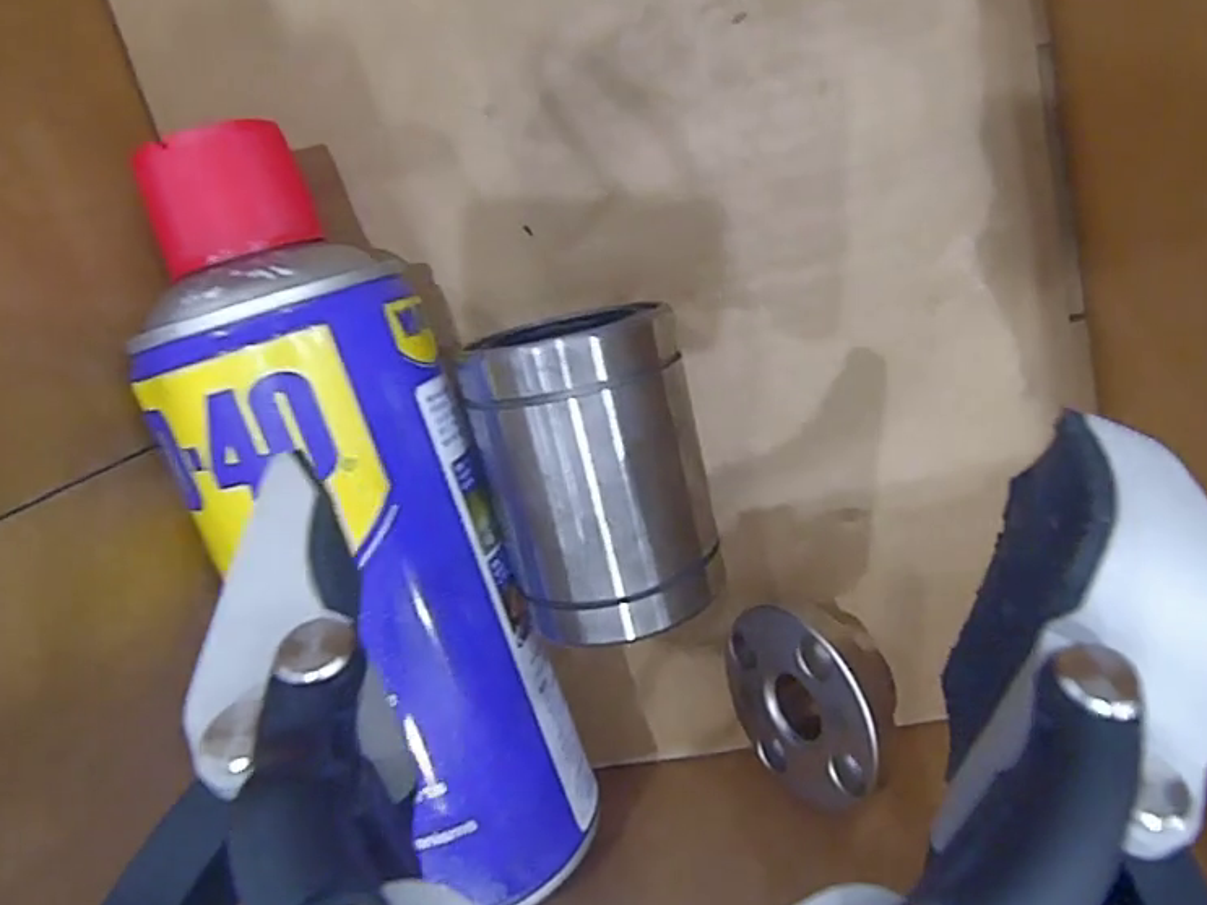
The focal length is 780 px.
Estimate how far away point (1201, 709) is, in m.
0.075
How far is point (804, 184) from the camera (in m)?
0.186
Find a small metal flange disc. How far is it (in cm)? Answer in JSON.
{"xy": [808, 704], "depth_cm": 21.0}
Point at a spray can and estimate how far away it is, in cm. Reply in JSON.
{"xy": [369, 517], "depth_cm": 16.3}
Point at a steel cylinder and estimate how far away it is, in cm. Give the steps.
Location: (588, 471)
Endpoints: (494, 501), (700, 459)
Apparent size = √((700 − 494)² + (501 − 459)²) = 210 px
Actual size ≈ 4.6 cm
Depth = focal length × actual size ÷ apparent size = 780 × 4.6 ÷ 210 = 17.1 cm
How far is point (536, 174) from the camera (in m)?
0.192
